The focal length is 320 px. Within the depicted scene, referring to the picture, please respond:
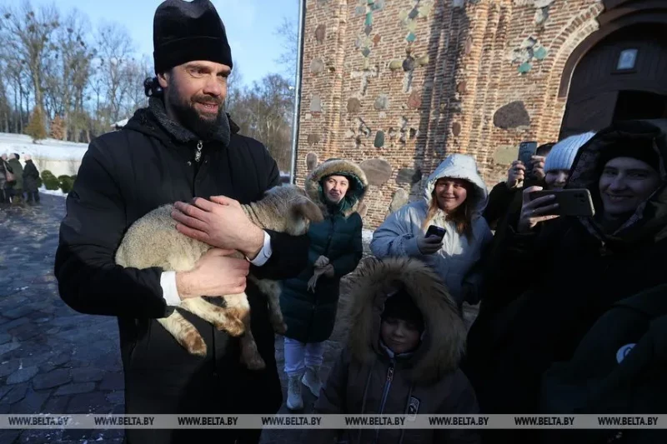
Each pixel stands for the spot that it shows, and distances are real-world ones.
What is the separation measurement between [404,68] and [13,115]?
4783cm

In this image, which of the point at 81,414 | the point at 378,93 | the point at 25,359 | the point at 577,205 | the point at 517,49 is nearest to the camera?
the point at 577,205

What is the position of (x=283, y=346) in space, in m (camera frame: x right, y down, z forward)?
(-0.66, 1.62, 4.24)

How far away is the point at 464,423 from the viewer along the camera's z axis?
1.73 m

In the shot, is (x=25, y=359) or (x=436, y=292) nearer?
(x=436, y=292)

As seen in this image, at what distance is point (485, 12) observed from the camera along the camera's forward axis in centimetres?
723

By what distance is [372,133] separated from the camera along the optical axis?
9336 mm

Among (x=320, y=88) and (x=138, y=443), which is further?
(x=320, y=88)

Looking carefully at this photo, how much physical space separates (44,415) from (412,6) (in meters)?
10.1

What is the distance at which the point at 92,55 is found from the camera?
113ft

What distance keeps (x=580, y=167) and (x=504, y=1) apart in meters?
7.27

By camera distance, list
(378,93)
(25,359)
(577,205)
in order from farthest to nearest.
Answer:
(378,93) → (25,359) → (577,205)

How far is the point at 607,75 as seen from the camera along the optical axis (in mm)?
6414

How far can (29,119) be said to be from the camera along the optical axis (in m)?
33.5

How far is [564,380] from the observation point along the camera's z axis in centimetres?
133

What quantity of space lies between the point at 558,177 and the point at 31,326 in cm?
636

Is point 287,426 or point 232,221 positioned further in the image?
point 287,426

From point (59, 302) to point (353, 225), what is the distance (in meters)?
4.88

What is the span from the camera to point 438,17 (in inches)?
315

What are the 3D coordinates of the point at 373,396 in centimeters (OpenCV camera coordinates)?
(23, 97, 181)

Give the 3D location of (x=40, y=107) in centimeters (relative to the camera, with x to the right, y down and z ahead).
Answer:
(-2956, -1161, 3272)

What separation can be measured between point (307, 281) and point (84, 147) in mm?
35535

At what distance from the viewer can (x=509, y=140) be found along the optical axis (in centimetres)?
736
